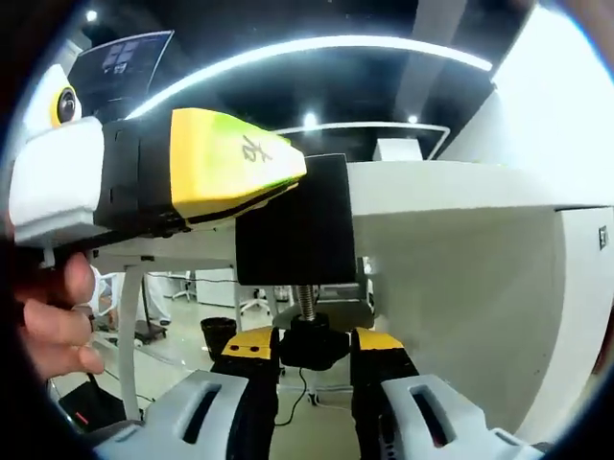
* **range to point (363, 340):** 0.08 m
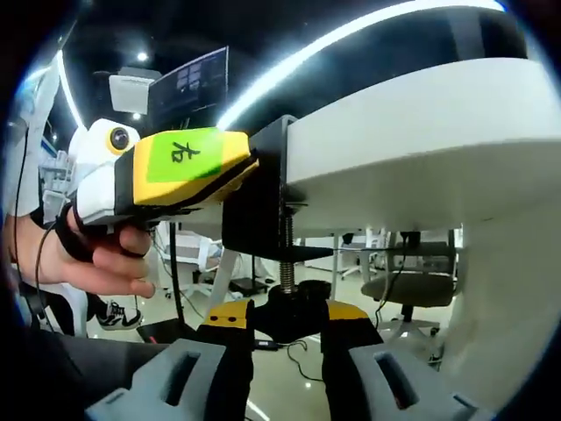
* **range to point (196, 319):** 1.03 m
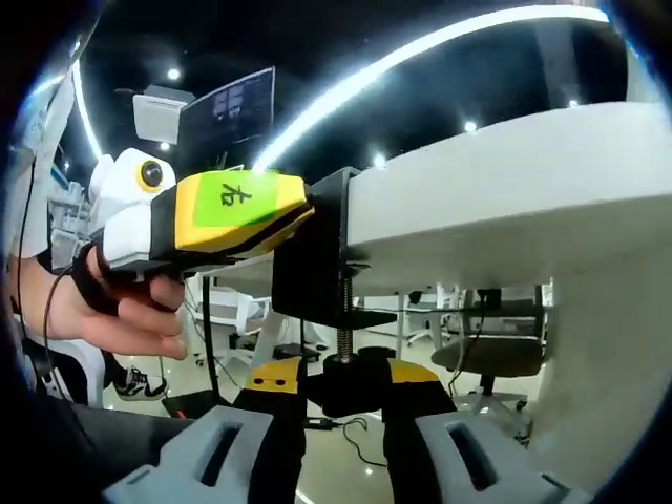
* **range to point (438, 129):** 2.67 m
